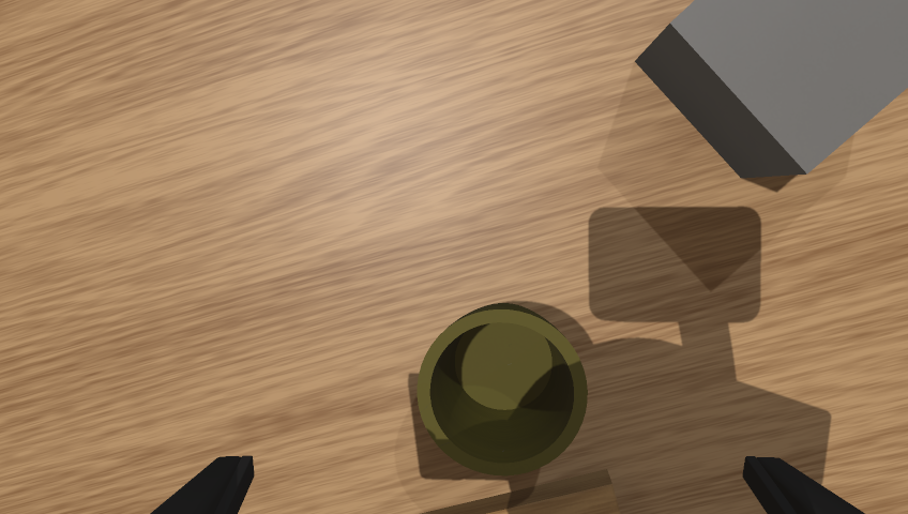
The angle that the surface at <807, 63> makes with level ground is 0 degrees.
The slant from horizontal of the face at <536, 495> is 90 degrees.
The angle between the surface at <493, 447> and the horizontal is 84 degrees.
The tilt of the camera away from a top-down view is 7 degrees.
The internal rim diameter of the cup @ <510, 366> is 41 mm.
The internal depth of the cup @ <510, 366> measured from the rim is 36 mm.
